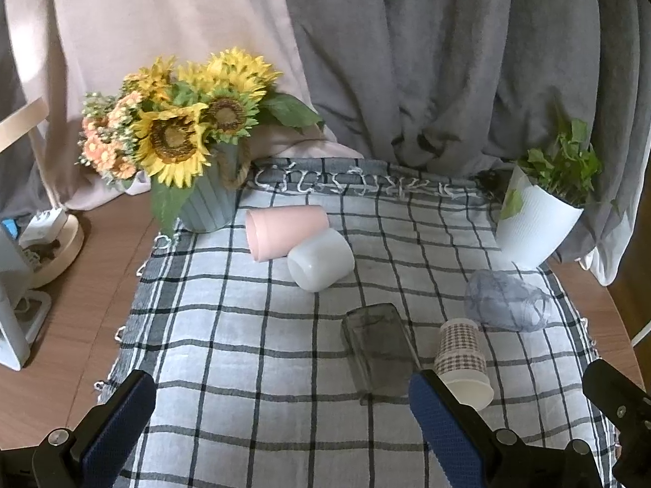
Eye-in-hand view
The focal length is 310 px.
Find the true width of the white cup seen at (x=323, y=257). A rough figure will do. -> 82 mm
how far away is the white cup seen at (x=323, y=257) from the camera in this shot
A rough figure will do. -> 368 mm
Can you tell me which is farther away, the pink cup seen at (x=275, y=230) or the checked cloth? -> the pink cup
